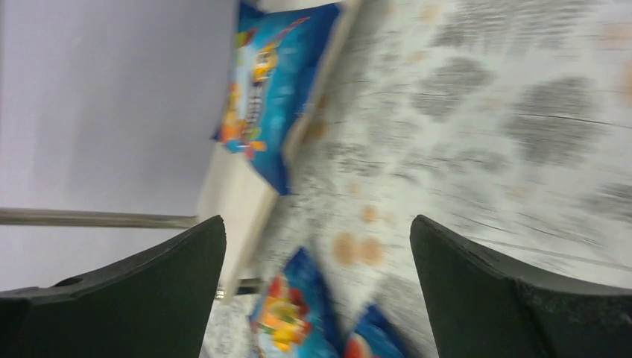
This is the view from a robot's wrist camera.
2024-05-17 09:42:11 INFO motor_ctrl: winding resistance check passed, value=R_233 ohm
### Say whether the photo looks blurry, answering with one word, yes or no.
Yes

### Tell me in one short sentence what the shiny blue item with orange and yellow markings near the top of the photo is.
It looks like a blue bag or packet, probably of snacks.

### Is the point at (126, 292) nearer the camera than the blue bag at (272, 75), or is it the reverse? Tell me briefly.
That would be the point at (126, 292).

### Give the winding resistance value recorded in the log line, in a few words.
R_233 ohm

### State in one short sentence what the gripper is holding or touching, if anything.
The gripper isn't holding anything.

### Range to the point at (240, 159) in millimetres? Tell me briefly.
It's about 460 millimeters away.

